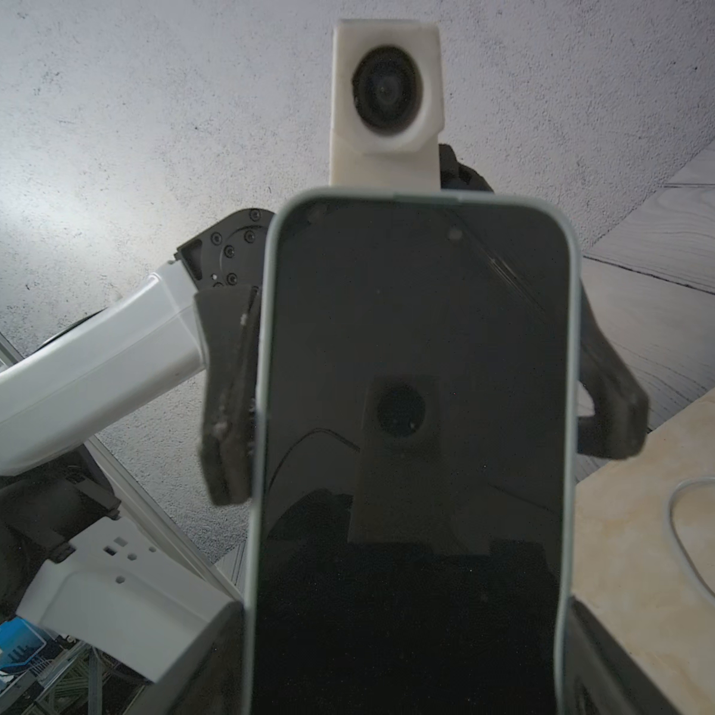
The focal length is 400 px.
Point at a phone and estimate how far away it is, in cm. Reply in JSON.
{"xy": [354, 438], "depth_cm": 8.9}
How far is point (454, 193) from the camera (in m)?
0.083
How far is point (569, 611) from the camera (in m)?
0.088
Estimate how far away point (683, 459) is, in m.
0.433
